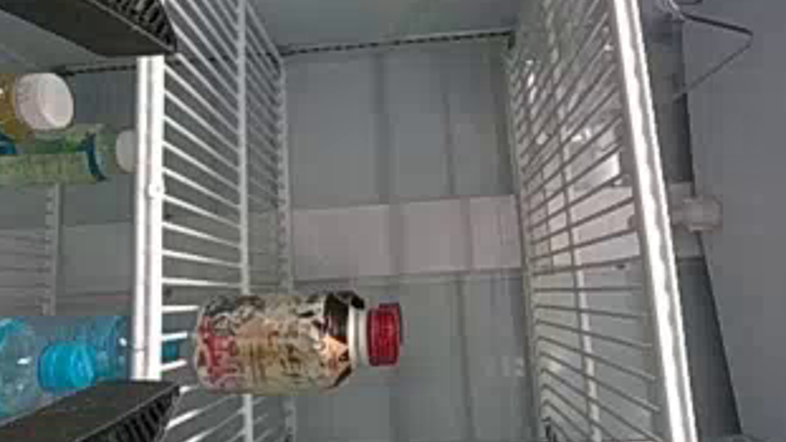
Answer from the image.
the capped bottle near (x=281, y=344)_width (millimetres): 63
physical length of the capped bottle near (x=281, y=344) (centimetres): 13.1
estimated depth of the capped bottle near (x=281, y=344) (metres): 0.343
